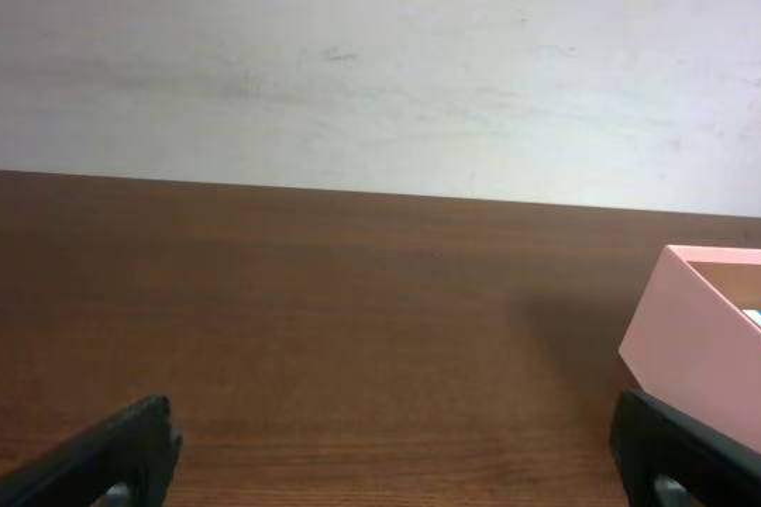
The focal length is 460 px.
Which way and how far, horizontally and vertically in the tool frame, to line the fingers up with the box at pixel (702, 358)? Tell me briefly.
It's 194 millimeters to the right and 114 millimeters down.
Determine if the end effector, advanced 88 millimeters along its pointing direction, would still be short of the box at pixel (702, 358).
yes
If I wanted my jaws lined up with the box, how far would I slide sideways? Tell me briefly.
My estimate is 194 millimeters to the right.
